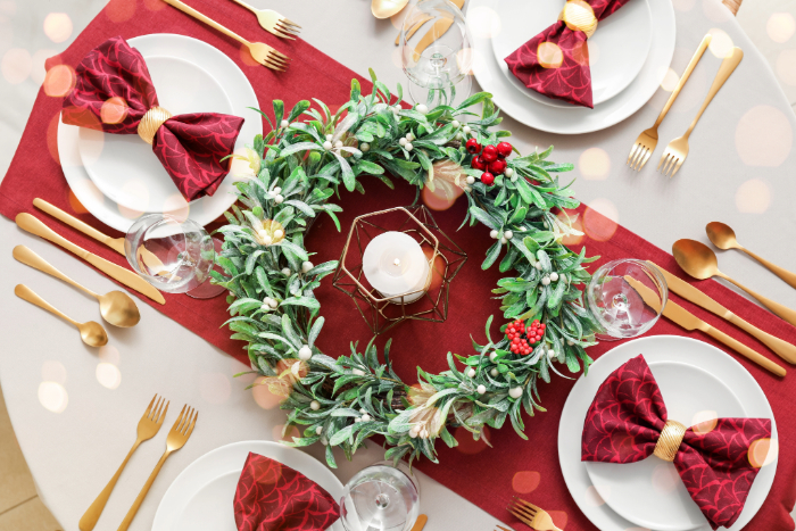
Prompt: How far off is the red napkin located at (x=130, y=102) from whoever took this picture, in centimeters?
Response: About 79.1 centimeters.

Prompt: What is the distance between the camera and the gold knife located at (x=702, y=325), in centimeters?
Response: About 77.7 centimeters.

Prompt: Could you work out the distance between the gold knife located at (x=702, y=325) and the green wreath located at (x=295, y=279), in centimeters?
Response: About 51.2 centimeters.

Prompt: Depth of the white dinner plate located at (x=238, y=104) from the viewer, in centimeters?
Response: About 81.4 centimeters.

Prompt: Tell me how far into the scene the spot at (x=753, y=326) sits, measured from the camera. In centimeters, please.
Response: About 77.6 centimeters.

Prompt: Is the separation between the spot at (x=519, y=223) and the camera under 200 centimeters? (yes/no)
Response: Yes.

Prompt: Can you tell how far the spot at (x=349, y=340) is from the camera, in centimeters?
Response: About 80.5 centimeters.

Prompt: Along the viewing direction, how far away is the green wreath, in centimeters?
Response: About 74.0 centimeters.

